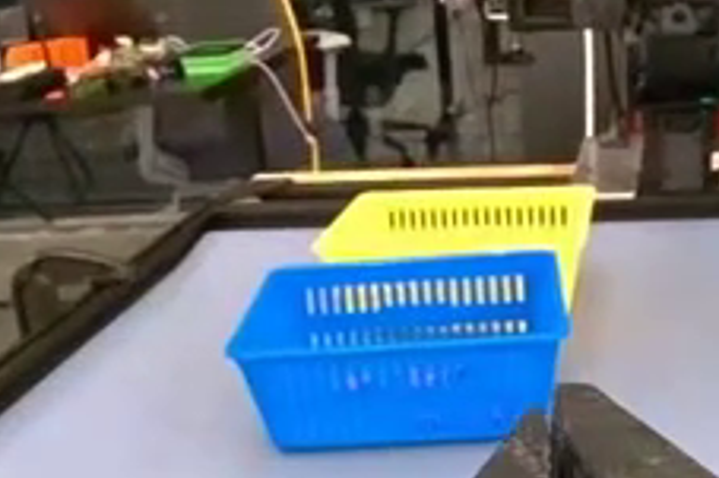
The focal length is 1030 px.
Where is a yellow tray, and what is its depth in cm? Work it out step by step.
Position in the image: (397, 223)
Edges: (346, 208), (584, 242)
Size in pixels = √((584 - 346)² + (242 - 208)²) = 240 px
Physical size ≈ 15.2 cm
Depth = focal length × physical size / size in pixels = 1030 × 15.2 / 240 = 65.2 cm
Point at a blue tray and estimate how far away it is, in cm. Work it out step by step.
Position in the image: (391, 349)
Edges: (236, 363), (561, 341)
Size in pixels = √((561 - 236)² + (363 - 341)²) = 326 px
Physical size ≈ 14.1 cm
Depth = focal length × physical size / size in pixels = 1030 × 14.1 / 326 = 44.5 cm
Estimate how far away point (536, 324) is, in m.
0.54
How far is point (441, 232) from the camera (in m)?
0.67
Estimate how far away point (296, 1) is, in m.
3.54
